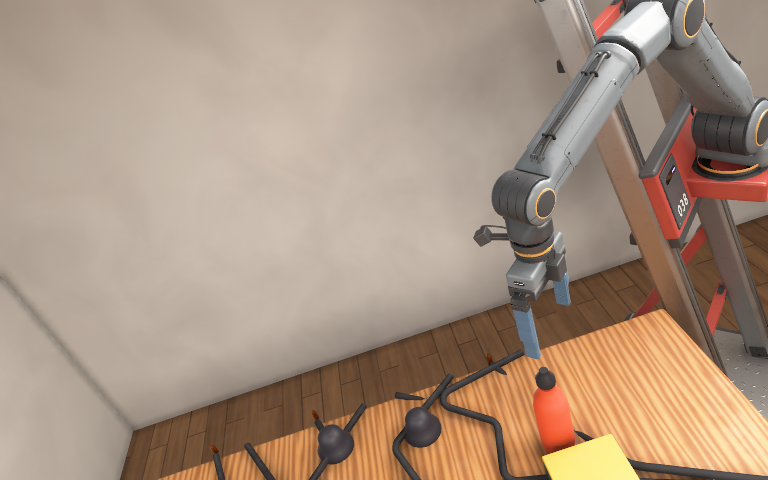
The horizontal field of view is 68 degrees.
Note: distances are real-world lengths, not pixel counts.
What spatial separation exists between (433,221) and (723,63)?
1.352 metres

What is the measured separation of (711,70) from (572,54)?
0.820ft

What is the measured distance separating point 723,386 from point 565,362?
0.310 m

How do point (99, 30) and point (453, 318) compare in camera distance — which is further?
point (453, 318)

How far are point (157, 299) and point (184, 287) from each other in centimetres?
12.3

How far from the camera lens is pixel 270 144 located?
2.034m

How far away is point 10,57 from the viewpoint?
5.779 feet

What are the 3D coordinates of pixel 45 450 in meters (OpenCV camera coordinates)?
(-1.226, 0.762, 2.055)

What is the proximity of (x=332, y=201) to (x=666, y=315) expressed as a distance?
1.261 meters

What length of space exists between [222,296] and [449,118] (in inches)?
45.60

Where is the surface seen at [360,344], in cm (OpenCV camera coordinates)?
(-10.7, 47.5, 258.3)

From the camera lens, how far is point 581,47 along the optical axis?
1.118 m

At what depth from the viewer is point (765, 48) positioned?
84.26 inches

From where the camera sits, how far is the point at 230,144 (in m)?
2.011

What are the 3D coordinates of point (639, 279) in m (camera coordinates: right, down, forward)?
(1.112, 0.172, 2.470)

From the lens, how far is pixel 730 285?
5.521 ft

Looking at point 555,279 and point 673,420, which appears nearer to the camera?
point 555,279

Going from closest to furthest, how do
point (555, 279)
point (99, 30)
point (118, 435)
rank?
point (555, 279)
point (99, 30)
point (118, 435)

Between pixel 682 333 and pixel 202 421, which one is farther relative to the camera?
pixel 202 421

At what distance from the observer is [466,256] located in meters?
2.421

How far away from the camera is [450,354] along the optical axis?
2.440 meters

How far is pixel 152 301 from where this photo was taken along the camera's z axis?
2.295 m

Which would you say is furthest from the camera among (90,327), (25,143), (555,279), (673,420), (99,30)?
(90,327)
